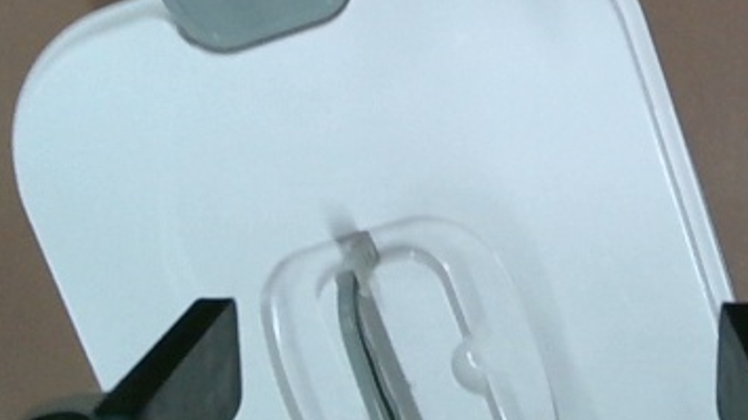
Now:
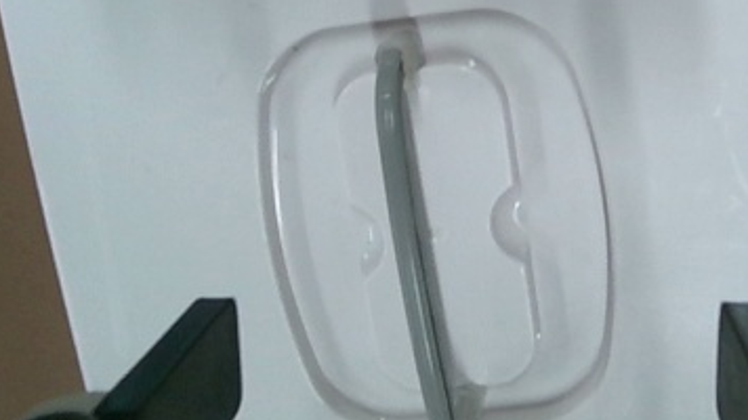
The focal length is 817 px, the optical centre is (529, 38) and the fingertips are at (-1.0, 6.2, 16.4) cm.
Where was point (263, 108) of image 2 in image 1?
[265, 312]
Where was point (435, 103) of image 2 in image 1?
[393, 288]
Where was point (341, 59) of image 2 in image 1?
[317, 268]
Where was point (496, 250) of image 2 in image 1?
[461, 389]
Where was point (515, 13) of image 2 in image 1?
[440, 216]
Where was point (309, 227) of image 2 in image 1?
[317, 393]
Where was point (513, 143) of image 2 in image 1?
[458, 308]
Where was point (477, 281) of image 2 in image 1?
[451, 414]
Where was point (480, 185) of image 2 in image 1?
[439, 342]
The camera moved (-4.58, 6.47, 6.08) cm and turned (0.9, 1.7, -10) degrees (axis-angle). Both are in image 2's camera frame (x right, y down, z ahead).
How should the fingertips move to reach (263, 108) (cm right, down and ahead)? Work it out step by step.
In image 1: (265, 312)
Lens distortion: small
Without the rotation = (265, 312) rotated by (-0.9, -1.7, 10) degrees = (191, 276)
Parallax in y = 276 - 108 = 168 px
Pixels from centre = 276 - 38 = 238 px
Depth = (focal length * move down - pixels from centre * move ahead) / parallax = (817 * 6.47 - 238 * 6.08) / 168 = (5285.99 - 1447.04) / 168 = 3838.95 / 168 = 22.9 cm
Right of the camera = (x - centre x) * depth / focal length = (263 - 529) * 22.9 / 817 = -7.5 cm
Down from the camera = (y - centre y) * depth / focal length = (108 - 38) * 22.9 / 817 = 2.0 cm
From the fingertips = (right, down, depth) - fingertips = (-7.5, 2.0, 22.9) - (-1.0, 6.2, 16.4) = (-6.5, -4.2, 6.5) cm
Would the fingertips close on that exact spot? no
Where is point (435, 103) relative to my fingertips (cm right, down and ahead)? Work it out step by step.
In image 1: (393, 288)
Lens distortion: small
Without the rotation = (393, 288) rotated by (-0.9, -1.7, 10) degrees = (324, 274)
Parallax in y = 274 - 103 = 171 px
Pixels from centre = 274 - 38 = 236 px
Depth = (focal length * move down - pixels from centre * move ahead) / parallax = (817 * 6.47 - 236 * 6.08) / 171 = (5285.99 - 1434.88) / 171 = 3851.11 / 171 = 22.5 cm
Right of the camera = (x - centre x) * depth / focal length = (435 - 529) * 22.5 / 817 = -2.6 cm
Down from the camera = (y - centre y) * depth / focal length = (103 - 38) * 22.5 / 817 = 1.8 cm
From the fingertips = (right, down, depth) - fingertips = (-2.6, 1.8, 22.5) - (-1.0, 6.2, 16.4) = (-1.6, -4.4, 6.1) cm
Would the fingertips close on that exact spot? no
